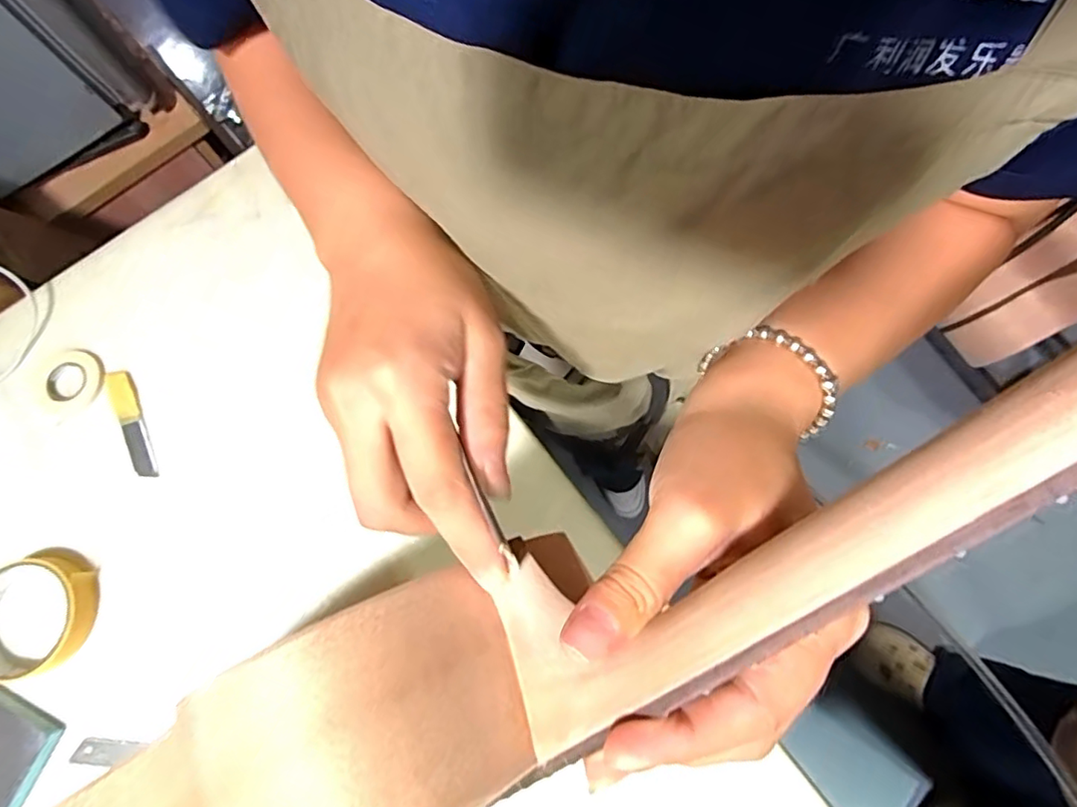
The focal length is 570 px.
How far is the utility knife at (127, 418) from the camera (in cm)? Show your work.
Edges: (114, 371), (153, 478)
True size parallel to the image plane ≈ 9.5 cm
Size in pixels = √((153 - 114)² + (478 - 371)²) = 114 px
Distance = focal length × true size / size in pixels = 570 × 9.5 / 114 = 47.5 cm
